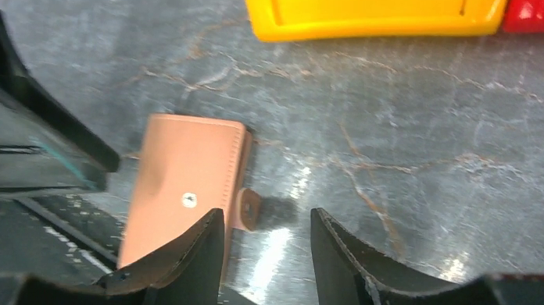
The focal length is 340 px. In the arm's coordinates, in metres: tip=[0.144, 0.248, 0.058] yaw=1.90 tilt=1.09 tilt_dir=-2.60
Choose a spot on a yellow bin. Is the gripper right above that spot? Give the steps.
Yellow bin: pixel (293, 13)
Going straight down, the gripper lands at: (301, 219)
Gap right in the image: about 0.008 m (as if seen from straight overhead; perspective puts the point's pixel left of the landing spot)
Gap up in the image: about 0.105 m
Image right, in the arm's axes = (cos(yaw), sin(yaw)) = (cos(1.90), sin(1.90)) = (-0.323, 0.946)
Image up, in the arm's axes = (-sin(yaw), cos(yaw)) = (-0.946, -0.323)
Move = gap right * image right + gap up * image up = 0.008 * (-0.323, 0.946) + 0.105 * (-0.946, -0.323) = (-0.102, -0.026) m
Goal = tip + move = (0.144, 0.248) + (-0.102, -0.026) = (0.042, 0.222) m
Distance to move = sqrt((-0.102)^2 + (-0.026)^2) = 0.105 m
Lined up (within 0.02 m)? 0.105 >= 0.02, so no
